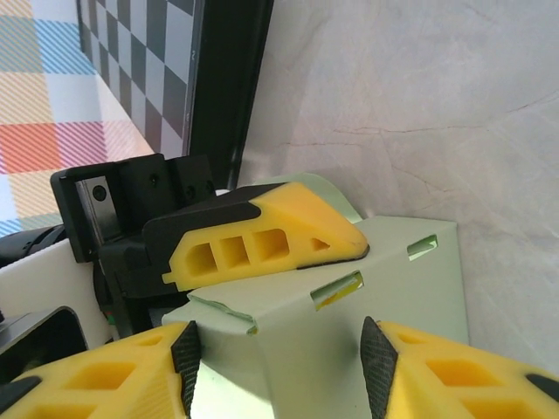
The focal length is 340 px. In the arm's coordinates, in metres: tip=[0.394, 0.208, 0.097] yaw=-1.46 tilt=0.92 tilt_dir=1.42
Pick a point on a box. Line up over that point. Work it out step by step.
Box: pixel (280, 333)
Going straight down, the gripper lands at: (281, 340)
Offset right in the picture ≈ 0.006 m
Offset up in the picture ≈ 0.006 m
Picture right, in the arm's axes = (cos(yaw), sin(yaw)) = (cos(-1.46), sin(-1.46)) = (0.111, -0.994)
Picture up, in the arm's axes = (-sin(yaw), cos(yaw)) = (0.994, 0.111)
Move = offset right × picture right + offset up × picture up = 0.006 × (0.111, -0.994) + 0.006 × (0.994, 0.111) = (0.007, -0.005) m
New position = tip + move = (0.394, 0.208) + (0.007, -0.005) = (0.401, 0.203) m
Distance to move = √(0.007² + (-0.005)²) = 0.009 m
Lined up already (within 0.02 m)? 0.009 < 0.02, so yes
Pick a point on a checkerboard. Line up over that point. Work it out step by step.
Checkerboard: pixel (136, 41)
Going straight down, the gripper lands at: (281, 340)
Offset right in the picture ≈ -0.251 m
Offset up in the picture ≈ 0.124 m
Picture right, in the arm's axes = (cos(yaw), sin(yaw)) = (cos(-1.46), sin(-1.46)) = (0.111, -0.994)
Picture up, in the arm's axes = (-sin(yaw), cos(yaw)) = (0.994, 0.111)
Move = offset right × picture right + offset up × picture up = -0.251 × (0.111, -0.994) + 0.124 × (0.994, 0.111) = (0.095, 0.263) m
New position = tip + move = (0.394, 0.208) + (0.095, 0.263) = (0.489, 0.471) m
Distance to move = √(0.095² + 0.263²) = 0.280 m
Lined up already (within 0.02 m)? 0.280 ≥ 0.02, so no
